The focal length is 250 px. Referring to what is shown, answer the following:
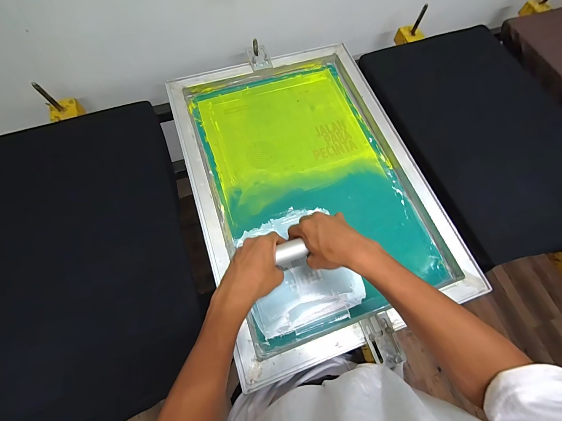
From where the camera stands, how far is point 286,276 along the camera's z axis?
1.571ft

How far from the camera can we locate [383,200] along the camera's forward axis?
1.770ft

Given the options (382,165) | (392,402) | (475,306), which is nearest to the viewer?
(392,402)

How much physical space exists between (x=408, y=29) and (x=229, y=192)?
74.2 centimetres

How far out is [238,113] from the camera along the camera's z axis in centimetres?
60.9

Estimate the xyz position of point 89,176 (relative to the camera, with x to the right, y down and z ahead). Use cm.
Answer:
(-36.8, -6.6, 48.6)

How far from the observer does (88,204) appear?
478mm

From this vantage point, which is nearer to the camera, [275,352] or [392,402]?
[392,402]

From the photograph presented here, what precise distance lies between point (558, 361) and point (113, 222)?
6.352ft

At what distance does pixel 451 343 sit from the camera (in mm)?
274

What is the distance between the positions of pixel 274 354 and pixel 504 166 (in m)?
0.636

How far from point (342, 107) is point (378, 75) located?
0.545 feet

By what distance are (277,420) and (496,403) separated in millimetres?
236

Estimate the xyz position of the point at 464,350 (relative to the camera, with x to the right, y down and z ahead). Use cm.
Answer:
(19.6, 14.9, 27.0)

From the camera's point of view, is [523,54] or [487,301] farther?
[487,301]

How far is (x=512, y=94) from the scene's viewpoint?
22.30 inches

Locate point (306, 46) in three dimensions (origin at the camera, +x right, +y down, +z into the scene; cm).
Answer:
(9.3, -60.9, 93.9)

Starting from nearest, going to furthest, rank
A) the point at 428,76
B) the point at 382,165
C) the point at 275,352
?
the point at 275,352 < the point at 382,165 < the point at 428,76

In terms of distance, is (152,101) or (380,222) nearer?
(380,222)

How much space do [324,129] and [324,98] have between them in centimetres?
9.2

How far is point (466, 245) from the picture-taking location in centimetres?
49.4

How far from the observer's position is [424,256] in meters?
0.503

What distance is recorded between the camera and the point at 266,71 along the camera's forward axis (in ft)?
2.104
